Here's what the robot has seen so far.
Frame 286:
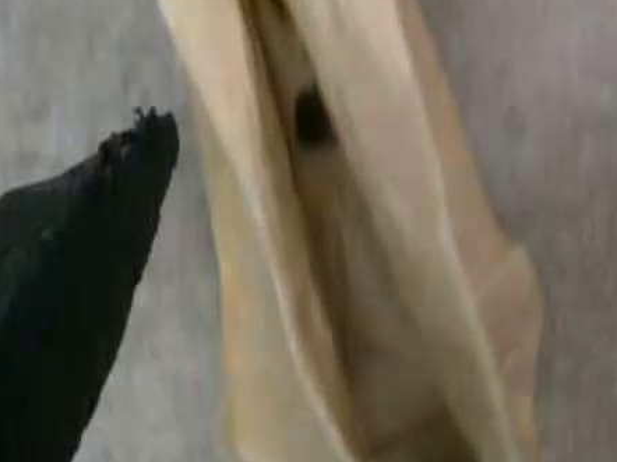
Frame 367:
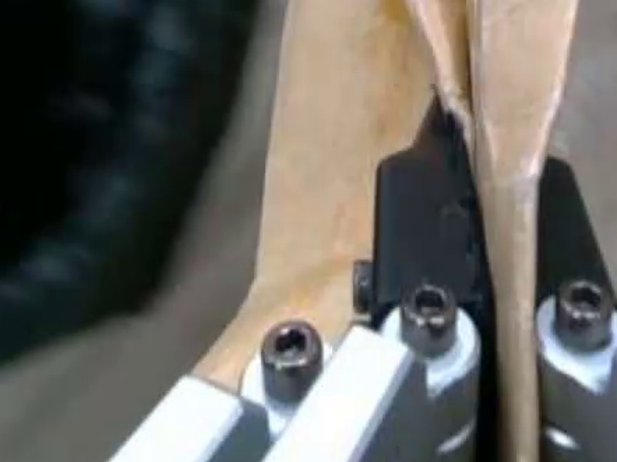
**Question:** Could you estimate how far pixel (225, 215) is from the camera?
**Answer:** 705 mm.

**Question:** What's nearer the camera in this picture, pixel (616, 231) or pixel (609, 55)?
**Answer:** Pixel (616, 231).

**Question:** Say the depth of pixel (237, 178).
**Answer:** 708 mm.

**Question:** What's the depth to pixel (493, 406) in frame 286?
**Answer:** 126 mm.

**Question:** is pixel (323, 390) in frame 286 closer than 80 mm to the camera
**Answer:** No.

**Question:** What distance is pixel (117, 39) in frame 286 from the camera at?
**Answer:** 213 mm.

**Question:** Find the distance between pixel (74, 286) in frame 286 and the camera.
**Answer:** 94 mm.

